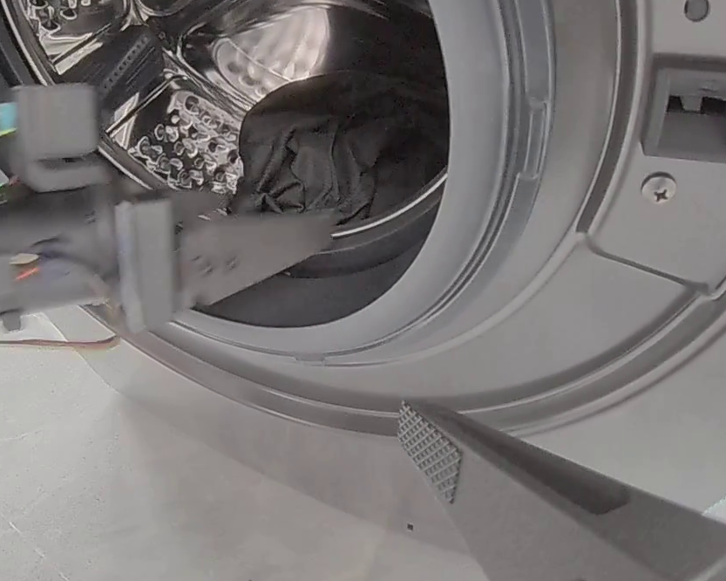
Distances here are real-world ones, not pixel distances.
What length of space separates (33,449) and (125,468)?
155mm

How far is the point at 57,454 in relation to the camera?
1.715 ft

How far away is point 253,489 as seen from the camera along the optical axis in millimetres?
505

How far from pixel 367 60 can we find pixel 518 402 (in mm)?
316

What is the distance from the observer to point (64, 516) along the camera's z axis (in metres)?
0.471

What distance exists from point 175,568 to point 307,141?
0.460 m

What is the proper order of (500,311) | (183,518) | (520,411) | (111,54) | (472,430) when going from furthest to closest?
(183,518) → (111,54) → (520,411) → (500,311) → (472,430)

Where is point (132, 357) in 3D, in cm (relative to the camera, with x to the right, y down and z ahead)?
(-19.9, 6.8, 37.6)

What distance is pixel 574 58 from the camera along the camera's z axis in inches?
3.53

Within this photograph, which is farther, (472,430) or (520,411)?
(520,411)

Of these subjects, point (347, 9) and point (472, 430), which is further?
point (347, 9)

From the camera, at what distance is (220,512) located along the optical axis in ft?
1.603

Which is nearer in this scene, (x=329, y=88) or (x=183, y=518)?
(x=329, y=88)

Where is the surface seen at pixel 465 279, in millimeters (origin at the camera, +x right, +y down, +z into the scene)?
(32, -3, 151)

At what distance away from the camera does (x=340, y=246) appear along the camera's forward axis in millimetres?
260

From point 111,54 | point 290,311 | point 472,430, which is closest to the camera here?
point 472,430

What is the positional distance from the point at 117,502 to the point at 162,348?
30.6 centimetres

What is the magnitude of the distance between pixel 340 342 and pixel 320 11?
309 mm

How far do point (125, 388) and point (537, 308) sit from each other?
533mm

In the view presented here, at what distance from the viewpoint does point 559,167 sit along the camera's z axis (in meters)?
0.112

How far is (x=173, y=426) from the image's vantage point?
55.0 centimetres

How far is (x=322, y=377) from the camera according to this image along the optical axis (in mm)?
252

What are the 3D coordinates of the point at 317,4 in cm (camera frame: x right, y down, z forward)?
(-2.5, -25.0, 35.8)
